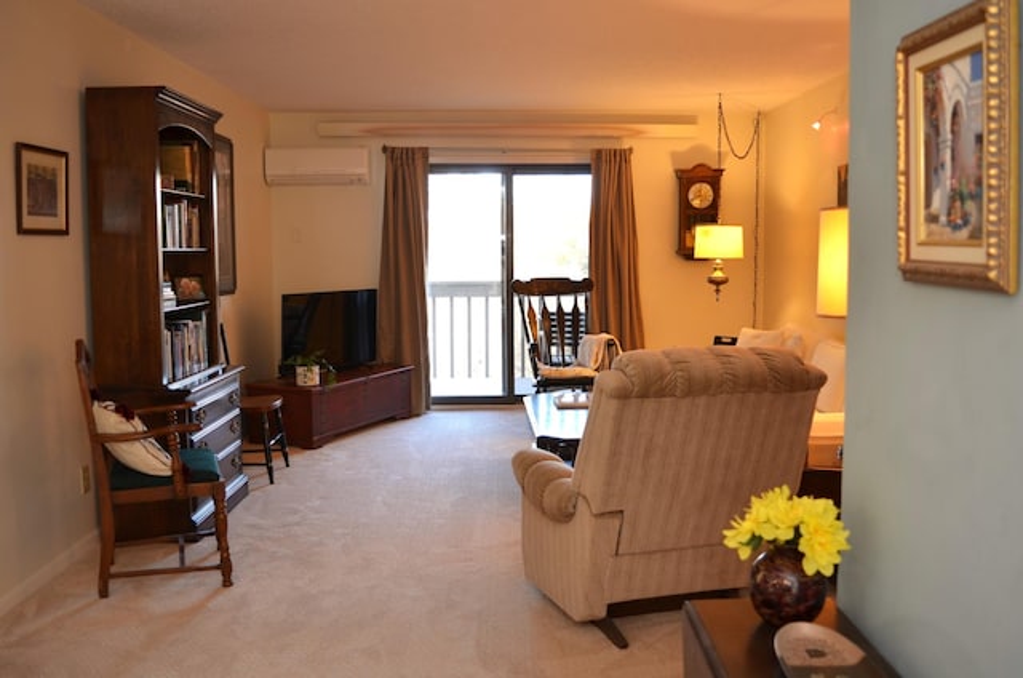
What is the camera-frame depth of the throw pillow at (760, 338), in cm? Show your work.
Edges: (737, 336), (783, 339)
True size parallel to the image plane: about 29.8 cm
Apparent size = sqrt((783 - 737)^2 + (339 - 336)^2) = 46 px
Focal length: about 980 px
Depth = focal length * true size / apparent size = 980 * 29.8 / 46 = 634.9 cm
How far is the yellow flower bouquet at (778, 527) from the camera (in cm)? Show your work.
Edges: (729, 522), (850, 548)
True size parallel to the image plane: about 25.5 cm
Apparent size = sqrt((850 - 729)^2 + (548 - 522)^2) = 124 px
Depth = focal length * true size / apparent size = 980 * 25.5 / 124 = 201.5 cm
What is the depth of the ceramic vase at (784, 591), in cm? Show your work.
Edges: (777, 544), (777, 628)
True size parallel to the image plane: about 17.3 cm
Apparent size = 628 - 544 = 84 px
Depth = focal length * true size / apparent size = 980 * 17.3 / 84 = 201.8 cm
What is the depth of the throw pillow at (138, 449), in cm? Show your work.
Edges: (97, 400), (160, 476)
True size parallel to the image plane: about 39.2 cm
Apparent size = sqrt((160 - 97)^2 + (476 - 400)^2) = 99 px
Depth = focal length * true size / apparent size = 980 * 39.2 / 99 = 388.0 cm
